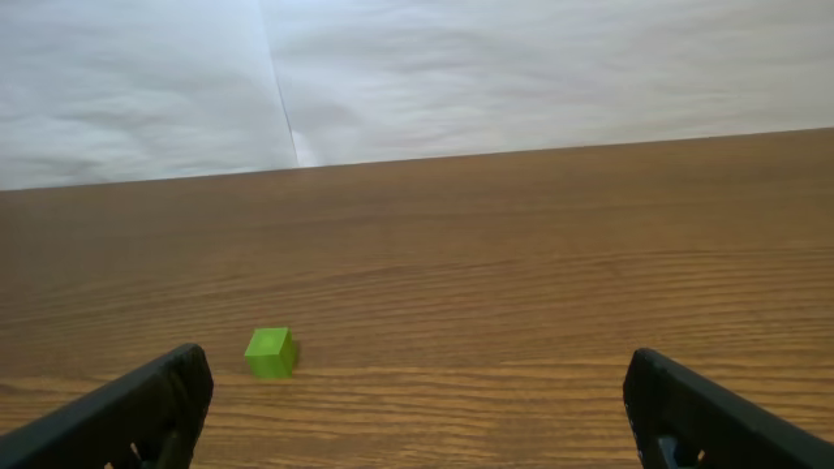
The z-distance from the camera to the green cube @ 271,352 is 30.4 centimeters.
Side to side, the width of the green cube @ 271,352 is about 3.6 centimeters.
